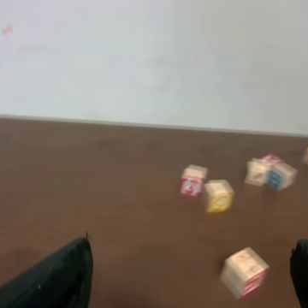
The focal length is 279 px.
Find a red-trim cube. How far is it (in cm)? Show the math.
Position in the image: (244, 271)
Edge pixels: (226, 287), (259, 256)
Size in pixels = √((259 − 226)² + (287 − 256)²) = 45 px
Physical size ≈ 4.7 cm
Depth = focal length × physical size ÷ size in pixels = 279 × 4.7 ÷ 45 = 29.1 cm
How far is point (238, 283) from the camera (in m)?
0.28
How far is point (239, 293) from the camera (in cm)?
28.1
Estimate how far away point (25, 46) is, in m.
0.50
